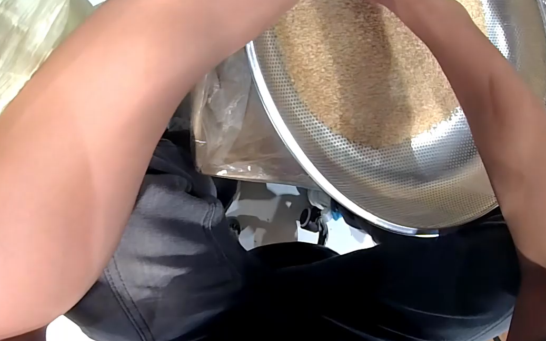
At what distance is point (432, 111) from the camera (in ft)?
1.12

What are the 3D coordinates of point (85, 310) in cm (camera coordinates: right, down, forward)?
(-13.8, 10.6, 19.5)

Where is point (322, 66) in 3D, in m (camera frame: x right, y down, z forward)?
(0.051, -0.102, 0.304)

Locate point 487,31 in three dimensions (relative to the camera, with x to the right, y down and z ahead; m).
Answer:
(0.290, -0.183, 0.327)

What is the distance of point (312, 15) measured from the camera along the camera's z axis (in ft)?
0.94

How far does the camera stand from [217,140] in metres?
0.30

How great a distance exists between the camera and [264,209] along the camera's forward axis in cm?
71.9

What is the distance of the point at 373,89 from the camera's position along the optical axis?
319 millimetres

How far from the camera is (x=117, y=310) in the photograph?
0.671 feet

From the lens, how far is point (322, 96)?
0.31 metres

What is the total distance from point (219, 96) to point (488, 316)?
339mm

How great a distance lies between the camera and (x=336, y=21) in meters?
0.29

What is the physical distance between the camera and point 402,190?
12.93 inches

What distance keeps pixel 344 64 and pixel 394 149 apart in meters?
0.11
